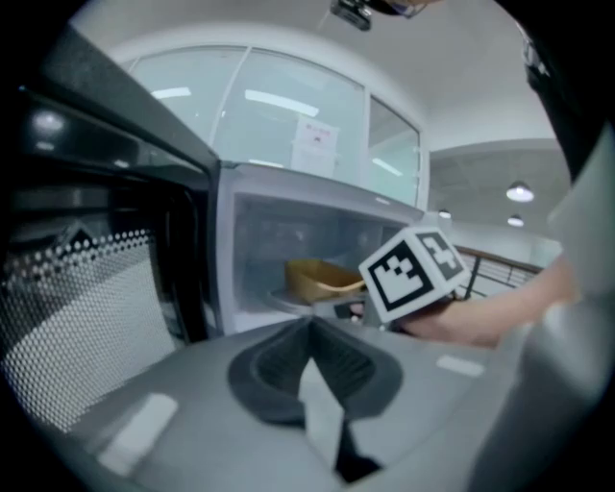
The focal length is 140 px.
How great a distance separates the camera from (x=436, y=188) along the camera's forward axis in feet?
11.775

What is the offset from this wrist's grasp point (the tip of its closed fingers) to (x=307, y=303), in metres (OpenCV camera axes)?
(-0.011, 0.049, 0.141)

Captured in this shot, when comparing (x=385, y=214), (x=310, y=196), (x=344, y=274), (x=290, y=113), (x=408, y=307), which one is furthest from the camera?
(x=290, y=113)

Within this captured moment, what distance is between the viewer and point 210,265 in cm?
11.7

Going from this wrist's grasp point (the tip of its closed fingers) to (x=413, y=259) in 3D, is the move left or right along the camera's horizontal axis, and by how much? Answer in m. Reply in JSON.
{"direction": "right", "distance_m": 0.085}

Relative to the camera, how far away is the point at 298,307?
0.242 meters

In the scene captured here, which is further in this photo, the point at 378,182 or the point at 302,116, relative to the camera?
the point at 378,182

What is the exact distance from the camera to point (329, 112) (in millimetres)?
857

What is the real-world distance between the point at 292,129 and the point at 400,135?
1.331 meters

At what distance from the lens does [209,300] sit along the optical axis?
114 millimetres

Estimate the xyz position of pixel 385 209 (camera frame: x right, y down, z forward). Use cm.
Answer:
(11.7, -5.6, 20.2)

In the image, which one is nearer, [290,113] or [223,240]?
[223,240]

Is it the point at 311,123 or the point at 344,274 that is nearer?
the point at 344,274

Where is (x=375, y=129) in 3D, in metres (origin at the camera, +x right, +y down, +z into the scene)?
(0.679, -1.201, 1.164)

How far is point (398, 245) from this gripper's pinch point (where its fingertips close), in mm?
97

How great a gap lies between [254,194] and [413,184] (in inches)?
76.57

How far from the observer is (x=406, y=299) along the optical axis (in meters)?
0.106

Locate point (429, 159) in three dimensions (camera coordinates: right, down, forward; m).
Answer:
(1.472, -1.062, 1.312)

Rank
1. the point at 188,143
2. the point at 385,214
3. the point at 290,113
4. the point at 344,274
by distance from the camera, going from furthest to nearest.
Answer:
1. the point at 290,113
2. the point at 344,274
3. the point at 385,214
4. the point at 188,143

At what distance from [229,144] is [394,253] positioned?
3.371ft

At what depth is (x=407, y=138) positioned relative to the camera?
1.283 metres

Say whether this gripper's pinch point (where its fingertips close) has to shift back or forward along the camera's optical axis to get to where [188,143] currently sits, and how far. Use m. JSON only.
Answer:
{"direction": "back", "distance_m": 0.050}

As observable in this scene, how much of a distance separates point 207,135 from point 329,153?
32.04 inches

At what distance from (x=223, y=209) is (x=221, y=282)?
0.080 m

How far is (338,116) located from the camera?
0.886 meters

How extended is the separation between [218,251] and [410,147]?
212.9cm

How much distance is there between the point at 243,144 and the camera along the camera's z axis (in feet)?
2.424
